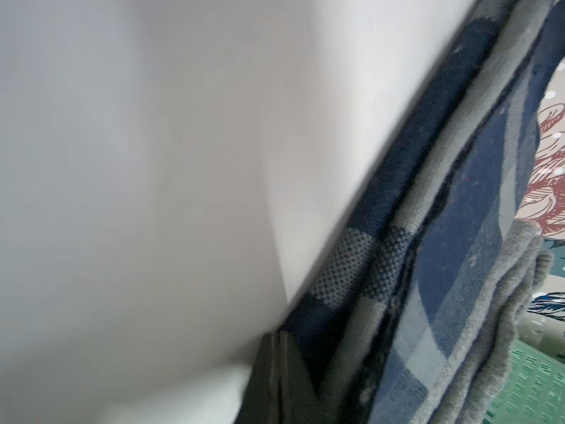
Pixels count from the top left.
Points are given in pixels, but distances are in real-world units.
Question: distance between the point at (281, 244) and the point at (157, 357)? Tell me briefly.
Answer: The distance is about 4.9 cm.

Question: What's the 3D distance the point at (273, 350) to the point at (247, 343)? Tell me briefly.
Answer: About 1.2 cm.

Question: Work out how far the point at (555, 180) is from the point at (72, 293). Tell me briefly.
Answer: Somewhere around 54.5 cm.

Question: Checking: how far is the point at (555, 180) from my camera right now? Tell me briefly.
Answer: Looks like 35.5 cm.

